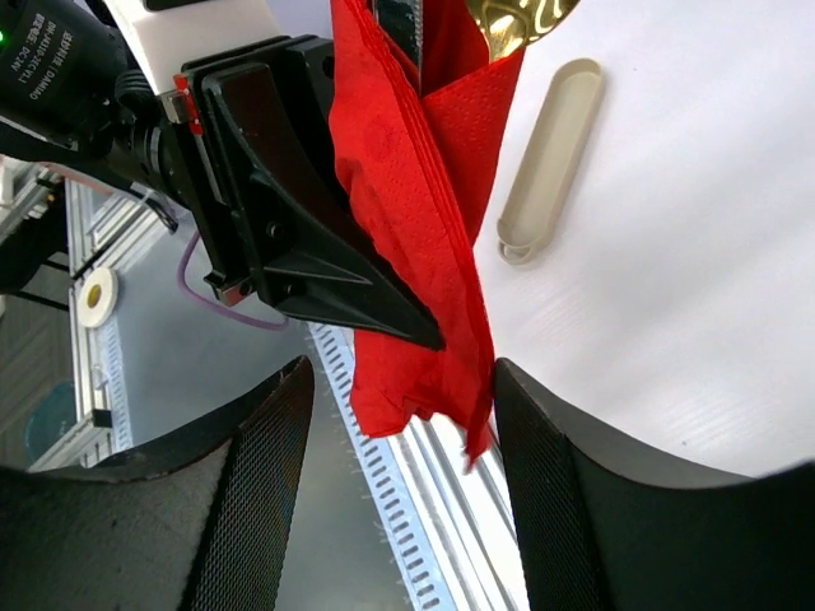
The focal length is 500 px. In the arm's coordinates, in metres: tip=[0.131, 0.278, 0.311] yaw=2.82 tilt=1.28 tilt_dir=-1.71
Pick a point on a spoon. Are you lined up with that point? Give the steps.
Spoon: pixel (511, 24)
Going straight down, the gripper lands at: (467, 391)
Error right in the picture ~ 0.051 m
Error up in the picture ~ 0.077 m
Picture right, in the arm's axes = (cos(yaw), sin(yaw)) = (cos(2.82), sin(2.82)) = (-0.949, 0.316)
Picture up, in the arm's axes = (-sin(yaw), cos(yaw)) = (-0.316, -0.949)
Move = error right * picture right + error up * picture up = 0.051 * (-0.949, 0.316) + 0.077 * (-0.316, -0.949) = (-0.073, -0.057) m
Goal = tip + move = (0.131, 0.278) + (-0.073, -0.057) = (0.058, 0.221) m
Length of the move = sqrt((-0.073)**2 + (-0.057)**2) = 0.093 m
Lined up (within 0.02 m)? 0.093 >= 0.02, so no
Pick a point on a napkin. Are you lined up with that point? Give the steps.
Napkin: pixel (417, 155)
Going straight down, the gripper lands at: (467, 391)
Error right in the picture ~ 0.017 m, after correcting for the viewing angle (in raw pixels, the point is left of the landing spot)
Error up in the picture ~ 0.057 m
Picture right, in the arm's axes = (cos(yaw), sin(yaw)) = (cos(2.82), sin(2.82)) = (-0.949, 0.316)
Picture up, in the arm's axes = (-sin(yaw), cos(yaw)) = (-0.316, -0.949)
Move = error right * picture right + error up * picture up = 0.017 * (-0.949, 0.316) + 0.057 * (-0.316, -0.949) = (-0.034, -0.049) m
Goal = tip + move = (0.131, 0.278) + (-0.034, -0.049) = (0.097, 0.229) m
Length of the move = sqrt((-0.034)**2 + (-0.049)**2) = 0.060 m
Lined up (within 0.02 m)? 0.060 >= 0.02, so no
